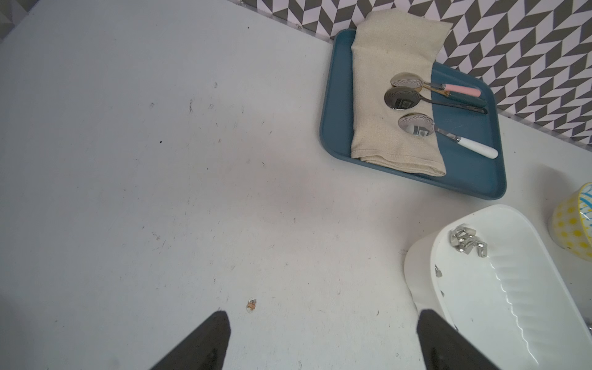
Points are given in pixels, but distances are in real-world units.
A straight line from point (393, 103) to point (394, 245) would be 20cm long.
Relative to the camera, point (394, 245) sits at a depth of 28cm.
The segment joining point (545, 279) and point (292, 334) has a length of 31cm.
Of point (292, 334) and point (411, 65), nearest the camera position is point (292, 334).
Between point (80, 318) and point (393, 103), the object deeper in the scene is point (393, 103).
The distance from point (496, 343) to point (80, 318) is 46cm.
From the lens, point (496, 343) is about 27cm away.
